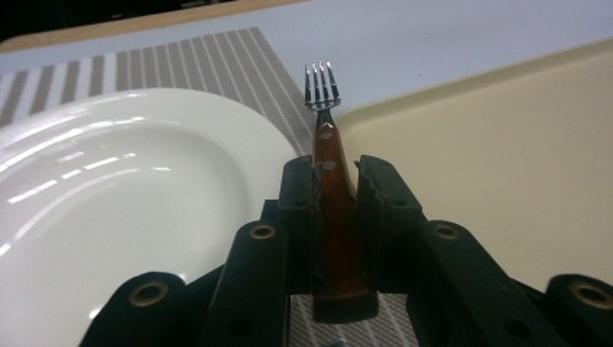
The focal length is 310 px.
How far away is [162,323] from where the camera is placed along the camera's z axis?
52 millimetres

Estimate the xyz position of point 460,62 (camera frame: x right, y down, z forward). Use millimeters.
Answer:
(146, -106, 297)

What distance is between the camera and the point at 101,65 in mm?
308

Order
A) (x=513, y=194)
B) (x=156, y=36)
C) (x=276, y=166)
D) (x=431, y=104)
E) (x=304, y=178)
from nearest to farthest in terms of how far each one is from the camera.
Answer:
(x=304, y=178) < (x=276, y=166) < (x=513, y=194) < (x=431, y=104) < (x=156, y=36)

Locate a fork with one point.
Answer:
(328, 162)

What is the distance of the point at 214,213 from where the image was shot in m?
0.180

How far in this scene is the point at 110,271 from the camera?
0.531 ft

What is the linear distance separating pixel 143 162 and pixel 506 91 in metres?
0.286

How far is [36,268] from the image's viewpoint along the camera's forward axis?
0.536ft

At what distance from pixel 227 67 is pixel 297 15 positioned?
0.129m

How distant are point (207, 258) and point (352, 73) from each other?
0.681ft

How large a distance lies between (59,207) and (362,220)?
187 millimetres

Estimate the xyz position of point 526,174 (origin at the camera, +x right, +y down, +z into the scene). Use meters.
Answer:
(0.144, 0.000, 0.203)

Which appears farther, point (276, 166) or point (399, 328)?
point (276, 166)

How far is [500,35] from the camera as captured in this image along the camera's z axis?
1.081 ft

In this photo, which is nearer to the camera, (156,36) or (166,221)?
(166,221)

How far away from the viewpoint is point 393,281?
83 mm

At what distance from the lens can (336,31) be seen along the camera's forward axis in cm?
34.4
